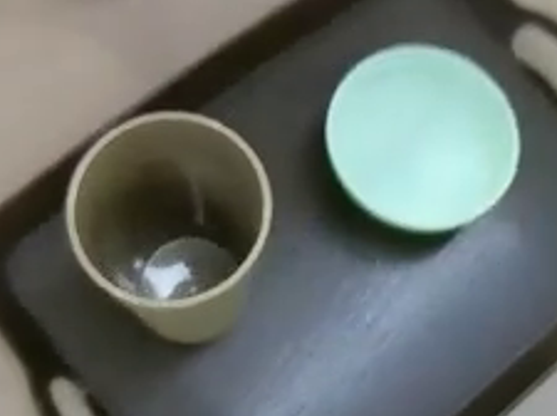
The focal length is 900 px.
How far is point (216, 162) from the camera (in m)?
0.41
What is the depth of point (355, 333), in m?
0.54
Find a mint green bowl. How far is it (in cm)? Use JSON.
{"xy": [422, 130], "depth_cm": 52.1}
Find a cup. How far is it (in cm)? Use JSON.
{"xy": [169, 196], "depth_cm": 46.4}
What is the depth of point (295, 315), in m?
0.54
